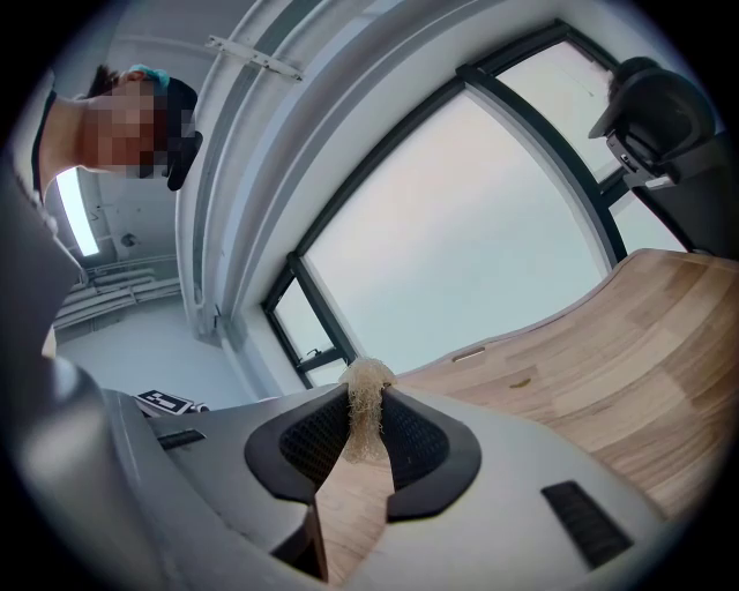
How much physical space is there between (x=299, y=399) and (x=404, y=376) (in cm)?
65.8

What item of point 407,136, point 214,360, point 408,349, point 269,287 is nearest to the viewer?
point 407,136

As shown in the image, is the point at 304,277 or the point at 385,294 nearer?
the point at 385,294

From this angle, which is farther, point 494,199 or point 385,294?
point 385,294

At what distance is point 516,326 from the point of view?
70.2 centimetres

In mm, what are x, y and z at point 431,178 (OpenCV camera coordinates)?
(315, -584, 760)

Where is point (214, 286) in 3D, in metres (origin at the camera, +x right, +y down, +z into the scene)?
(-1.424, -0.063, 1.294)

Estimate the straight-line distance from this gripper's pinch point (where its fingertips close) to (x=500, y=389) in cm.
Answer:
37.6

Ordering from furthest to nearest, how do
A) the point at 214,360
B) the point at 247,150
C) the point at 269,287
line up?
1. the point at 214,360
2. the point at 269,287
3. the point at 247,150

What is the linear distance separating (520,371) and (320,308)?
1.20 metres

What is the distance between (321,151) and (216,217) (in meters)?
0.73

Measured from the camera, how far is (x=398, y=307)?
1035mm

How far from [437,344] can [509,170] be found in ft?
3.20

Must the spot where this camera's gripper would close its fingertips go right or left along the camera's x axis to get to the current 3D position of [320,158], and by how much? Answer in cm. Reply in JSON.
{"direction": "left", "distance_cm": 22.5}

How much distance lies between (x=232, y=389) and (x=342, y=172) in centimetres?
278.1

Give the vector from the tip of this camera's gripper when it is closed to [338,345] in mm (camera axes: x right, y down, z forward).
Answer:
(-215, 334, 1145)

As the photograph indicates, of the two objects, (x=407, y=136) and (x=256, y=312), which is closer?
(x=407, y=136)

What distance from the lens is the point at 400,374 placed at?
0.69 metres

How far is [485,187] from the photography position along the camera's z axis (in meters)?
0.64

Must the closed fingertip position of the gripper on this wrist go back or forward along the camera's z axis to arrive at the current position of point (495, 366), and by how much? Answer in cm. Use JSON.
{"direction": "forward", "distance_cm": 26.5}

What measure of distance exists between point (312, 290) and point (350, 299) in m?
0.32

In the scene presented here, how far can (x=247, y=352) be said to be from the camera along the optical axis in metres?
1.87

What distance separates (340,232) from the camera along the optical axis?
113.7 centimetres

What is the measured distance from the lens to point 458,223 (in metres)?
0.75

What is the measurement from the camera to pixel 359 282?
3.763 feet

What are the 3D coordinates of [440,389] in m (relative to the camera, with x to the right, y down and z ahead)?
(0.202, 0.271, 0.436)

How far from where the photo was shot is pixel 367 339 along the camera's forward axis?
4.034ft
